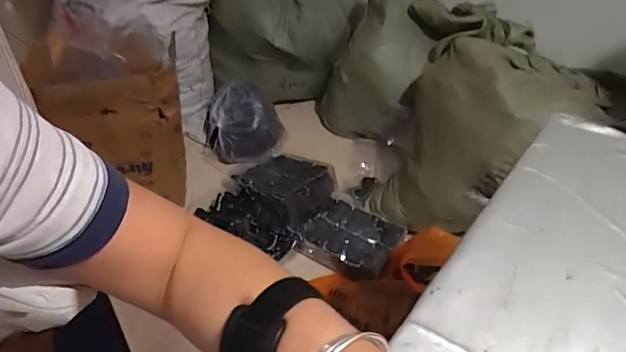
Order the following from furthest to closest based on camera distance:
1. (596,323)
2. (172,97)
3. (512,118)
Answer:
(172,97)
(512,118)
(596,323)

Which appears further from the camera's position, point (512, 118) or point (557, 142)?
point (512, 118)

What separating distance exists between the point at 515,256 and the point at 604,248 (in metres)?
0.094

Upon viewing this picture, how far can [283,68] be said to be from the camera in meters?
1.640

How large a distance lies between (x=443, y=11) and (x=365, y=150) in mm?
498

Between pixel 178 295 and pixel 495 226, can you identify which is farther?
pixel 495 226

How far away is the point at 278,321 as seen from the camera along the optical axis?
26.2 centimetres

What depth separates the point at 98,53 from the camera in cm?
109.8

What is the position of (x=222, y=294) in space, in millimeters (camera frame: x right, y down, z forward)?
(-53, 70, 285)

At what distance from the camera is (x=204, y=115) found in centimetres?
162.2

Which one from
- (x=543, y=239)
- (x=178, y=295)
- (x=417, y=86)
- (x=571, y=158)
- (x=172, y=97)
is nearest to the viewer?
(x=178, y=295)

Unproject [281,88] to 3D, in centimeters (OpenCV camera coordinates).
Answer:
(-11.2, -31.2, 171.3)

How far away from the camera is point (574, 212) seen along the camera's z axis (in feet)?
1.644

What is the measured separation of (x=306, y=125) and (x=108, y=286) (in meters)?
1.471

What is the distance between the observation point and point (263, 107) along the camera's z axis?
1.505 meters

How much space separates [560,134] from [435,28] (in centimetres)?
93.8

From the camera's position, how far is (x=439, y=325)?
1.326ft

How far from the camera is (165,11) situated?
1345mm

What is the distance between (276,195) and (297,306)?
1011 mm

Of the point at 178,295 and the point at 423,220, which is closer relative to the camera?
the point at 178,295

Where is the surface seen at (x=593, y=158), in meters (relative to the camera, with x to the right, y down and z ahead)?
(0.325, -0.021, 0.556)

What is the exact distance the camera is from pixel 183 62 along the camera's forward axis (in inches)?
59.38
